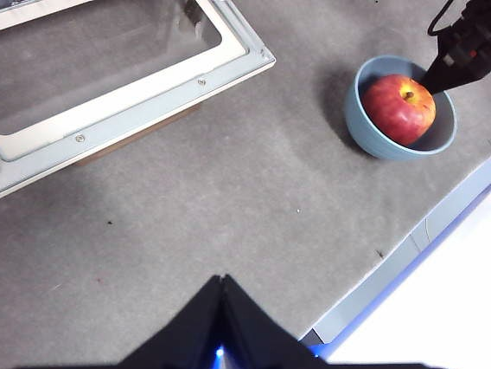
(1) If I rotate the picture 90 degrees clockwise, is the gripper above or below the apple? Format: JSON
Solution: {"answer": "above"}
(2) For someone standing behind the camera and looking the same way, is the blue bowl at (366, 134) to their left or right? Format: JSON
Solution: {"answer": "right"}
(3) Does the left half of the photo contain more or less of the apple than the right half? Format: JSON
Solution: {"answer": "less"}
